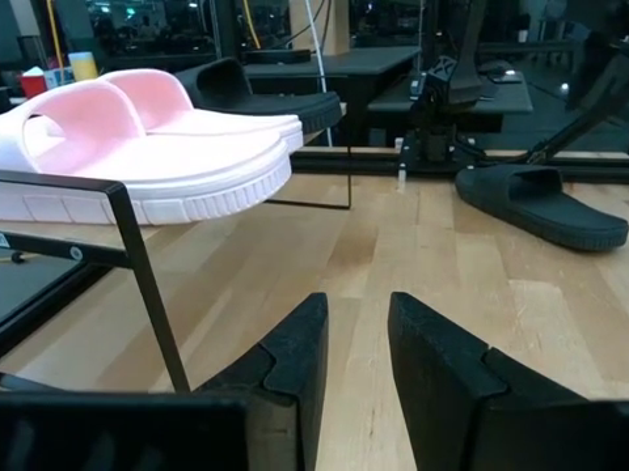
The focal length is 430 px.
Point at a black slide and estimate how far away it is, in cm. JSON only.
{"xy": [515, 191], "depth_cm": 54.6}
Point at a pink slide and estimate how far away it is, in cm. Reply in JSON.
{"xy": [194, 177], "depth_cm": 21.7}
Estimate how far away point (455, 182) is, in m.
0.631
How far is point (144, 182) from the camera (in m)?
0.222
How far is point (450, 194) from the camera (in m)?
0.642
